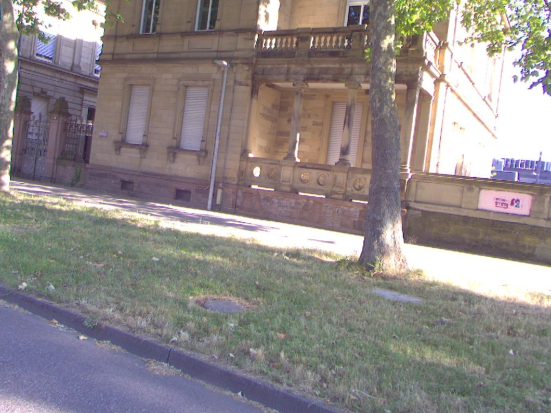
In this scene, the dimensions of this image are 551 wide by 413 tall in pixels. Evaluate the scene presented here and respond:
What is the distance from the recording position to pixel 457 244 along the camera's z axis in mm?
12900

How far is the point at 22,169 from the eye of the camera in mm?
21661

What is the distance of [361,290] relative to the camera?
6.90m

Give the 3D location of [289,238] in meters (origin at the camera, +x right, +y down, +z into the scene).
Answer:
(0.29, 0.68, 11.38)

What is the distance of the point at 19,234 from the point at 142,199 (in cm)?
971

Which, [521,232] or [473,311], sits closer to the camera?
[473,311]

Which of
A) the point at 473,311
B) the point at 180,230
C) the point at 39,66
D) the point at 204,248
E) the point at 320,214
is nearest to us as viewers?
the point at 473,311

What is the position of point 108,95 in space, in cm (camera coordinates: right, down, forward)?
(-622, -400, 1879)

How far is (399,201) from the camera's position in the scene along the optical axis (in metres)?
8.05

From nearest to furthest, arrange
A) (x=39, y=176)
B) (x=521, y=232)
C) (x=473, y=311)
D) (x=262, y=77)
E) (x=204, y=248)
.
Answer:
(x=473, y=311) → (x=204, y=248) → (x=521, y=232) → (x=262, y=77) → (x=39, y=176)

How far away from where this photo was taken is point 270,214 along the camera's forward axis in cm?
1532

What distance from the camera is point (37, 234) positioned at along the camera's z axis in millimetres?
7833

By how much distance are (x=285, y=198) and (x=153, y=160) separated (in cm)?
532

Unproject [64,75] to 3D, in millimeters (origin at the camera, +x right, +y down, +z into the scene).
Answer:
(-10947, -6548, 25966)

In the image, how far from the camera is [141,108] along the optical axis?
1821 centimetres

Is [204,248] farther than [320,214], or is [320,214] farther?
[320,214]

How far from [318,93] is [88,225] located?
31.1 ft

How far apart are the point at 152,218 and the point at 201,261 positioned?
519 cm

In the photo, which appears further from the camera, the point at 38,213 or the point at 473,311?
the point at 38,213

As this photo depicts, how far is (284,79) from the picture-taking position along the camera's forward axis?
15.3 m

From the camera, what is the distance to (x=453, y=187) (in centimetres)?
1308

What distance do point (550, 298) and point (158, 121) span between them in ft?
43.9

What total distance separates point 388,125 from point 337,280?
2.44 metres
